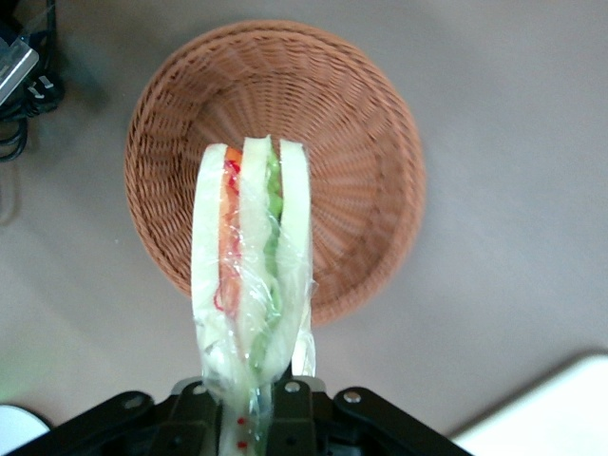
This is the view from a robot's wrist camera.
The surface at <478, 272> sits 0.39 m from the camera.
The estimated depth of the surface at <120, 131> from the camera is 0.42 m.
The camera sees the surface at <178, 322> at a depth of 0.47 m.
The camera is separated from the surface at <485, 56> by 0.34 m.
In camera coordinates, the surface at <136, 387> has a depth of 0.51 m.
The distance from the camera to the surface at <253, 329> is 0.13 m.
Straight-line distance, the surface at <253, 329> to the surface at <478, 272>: 0.34 m.
